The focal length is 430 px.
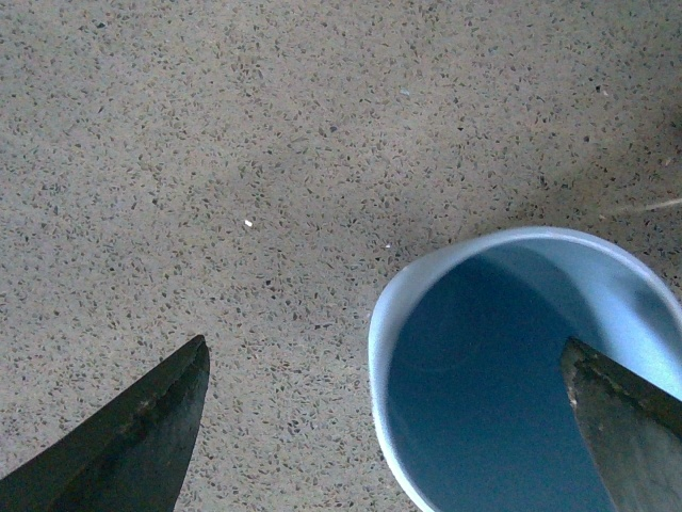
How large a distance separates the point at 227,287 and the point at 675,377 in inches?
6.87

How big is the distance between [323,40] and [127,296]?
16.3 centimetres

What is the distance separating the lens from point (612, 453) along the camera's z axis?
3.30 inches

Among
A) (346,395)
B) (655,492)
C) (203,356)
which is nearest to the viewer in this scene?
(655,492)

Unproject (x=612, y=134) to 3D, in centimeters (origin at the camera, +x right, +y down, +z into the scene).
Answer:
(13.4, -6.3, 20.8)

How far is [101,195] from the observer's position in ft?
0.70

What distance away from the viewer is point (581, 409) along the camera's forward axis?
0.303 ft

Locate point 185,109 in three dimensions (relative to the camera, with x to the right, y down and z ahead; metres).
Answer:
(-0.079, -0.078, 0.216)

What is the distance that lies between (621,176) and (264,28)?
0.637ft

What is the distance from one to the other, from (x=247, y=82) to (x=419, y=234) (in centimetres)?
11.6

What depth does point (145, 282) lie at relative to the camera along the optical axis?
0.689ft

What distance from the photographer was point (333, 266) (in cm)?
20.9

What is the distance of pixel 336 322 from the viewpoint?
208 mm

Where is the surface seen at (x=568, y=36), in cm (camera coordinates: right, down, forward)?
(11.5, -11.3, 21.2)

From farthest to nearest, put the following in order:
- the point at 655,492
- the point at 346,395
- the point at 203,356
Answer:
the point at 346,395 → the point at 203,356 → the point at 655,492

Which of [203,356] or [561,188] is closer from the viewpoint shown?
[203,356]

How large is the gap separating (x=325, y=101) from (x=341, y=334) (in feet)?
0.38

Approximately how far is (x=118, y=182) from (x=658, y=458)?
0.23 m

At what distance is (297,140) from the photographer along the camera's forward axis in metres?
0.21

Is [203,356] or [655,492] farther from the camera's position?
[203,356]

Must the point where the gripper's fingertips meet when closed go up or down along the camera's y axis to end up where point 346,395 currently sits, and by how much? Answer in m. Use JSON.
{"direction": "down", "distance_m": 0.043}

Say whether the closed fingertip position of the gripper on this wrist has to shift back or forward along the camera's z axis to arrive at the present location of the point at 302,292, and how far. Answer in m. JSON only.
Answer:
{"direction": "forward", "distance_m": 0.107}

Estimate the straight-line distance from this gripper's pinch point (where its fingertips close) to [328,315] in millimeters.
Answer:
108

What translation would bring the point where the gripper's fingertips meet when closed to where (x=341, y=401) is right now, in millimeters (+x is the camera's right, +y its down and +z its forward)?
(-8, 46, 105)

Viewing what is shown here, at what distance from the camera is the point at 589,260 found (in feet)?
0.35

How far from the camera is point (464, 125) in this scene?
0.21 metres

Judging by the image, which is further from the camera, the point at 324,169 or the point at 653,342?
the point at 324,169
